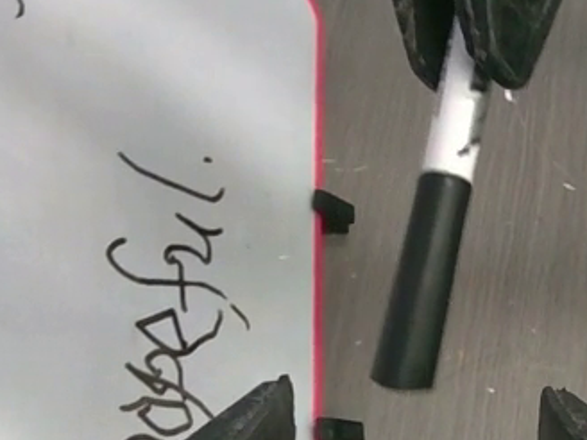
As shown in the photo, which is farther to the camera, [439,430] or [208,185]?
[439,430]

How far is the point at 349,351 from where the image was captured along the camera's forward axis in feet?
1.544

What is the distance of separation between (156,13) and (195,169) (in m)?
0.083

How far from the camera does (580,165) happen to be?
529 mm

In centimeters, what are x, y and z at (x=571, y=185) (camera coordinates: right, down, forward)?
(19.4, -2.5, 52.2)

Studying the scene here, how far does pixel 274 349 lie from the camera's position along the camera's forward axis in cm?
42.0

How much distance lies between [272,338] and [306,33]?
21.5 cm

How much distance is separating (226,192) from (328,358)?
12.0cm

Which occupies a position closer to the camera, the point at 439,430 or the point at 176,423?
the point at 176,423

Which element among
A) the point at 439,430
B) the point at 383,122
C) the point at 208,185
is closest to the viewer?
the point at 208,185

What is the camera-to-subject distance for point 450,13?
0.153 metres

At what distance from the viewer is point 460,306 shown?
0.482 m

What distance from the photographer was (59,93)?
36.7cm

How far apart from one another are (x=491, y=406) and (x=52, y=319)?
259 mm

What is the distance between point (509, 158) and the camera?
53.2 centimetres

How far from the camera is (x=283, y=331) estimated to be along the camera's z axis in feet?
1.408

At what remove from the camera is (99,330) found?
0.343 m

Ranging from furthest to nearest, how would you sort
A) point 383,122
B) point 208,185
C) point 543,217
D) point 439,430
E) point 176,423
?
point 383,122 → point 543,217 → point 439,430 → point 208,185 → point 176,423

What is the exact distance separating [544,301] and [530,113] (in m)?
0.145

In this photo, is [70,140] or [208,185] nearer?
[70,140]

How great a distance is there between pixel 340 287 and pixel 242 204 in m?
0.094

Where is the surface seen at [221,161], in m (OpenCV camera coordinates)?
(-0.036, -0.030, 0.432)

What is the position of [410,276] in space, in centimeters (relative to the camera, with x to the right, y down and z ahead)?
(2.1, 1.0, 13.7)
